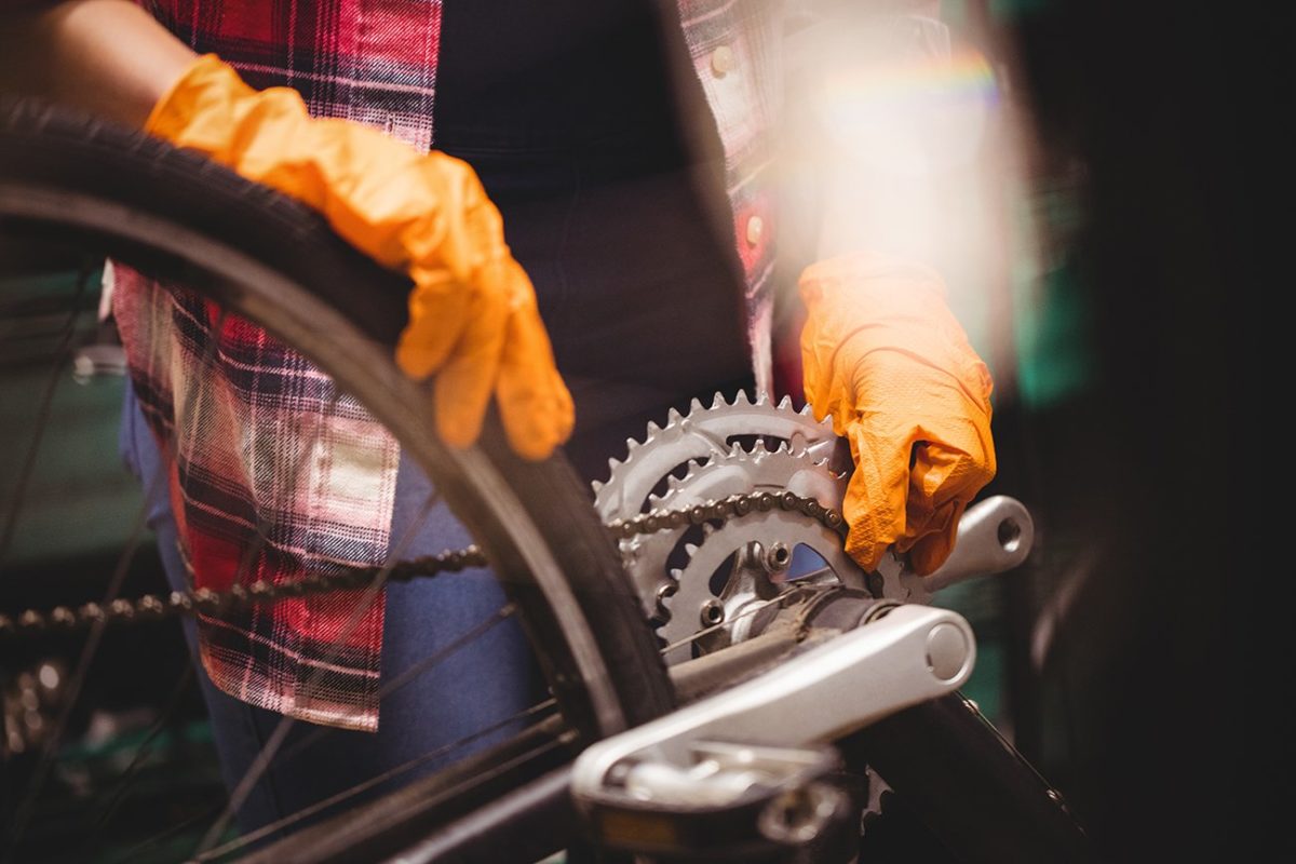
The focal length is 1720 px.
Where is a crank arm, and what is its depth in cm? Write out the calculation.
Position in the image: (770, 731)
Opposite edges: (591, 820), (968, 634)
Size in the image = √((968 - 591)² + (820 - 634)²) = 420 px
Real size ≈ 16.7 cm
Distance from the camera = focal length × real size / size in the image = 1720 × 16.7 / 420 = 68.4 cm
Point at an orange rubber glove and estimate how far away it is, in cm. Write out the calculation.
Position in the image: (397, 233)
Opposite edges: (200, 58), (569, 413)
Size in the image = √((569 - 200)² + (413 - 58)²) = 512 px
Real size ≈ 19.3 cm
Distance from the camera = focal length × real size / size in the image = 1720 × 19.3 / 512 = 64.8 cm
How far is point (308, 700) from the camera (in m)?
0.836
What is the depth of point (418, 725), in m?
0.855
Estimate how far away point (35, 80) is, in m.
0.689
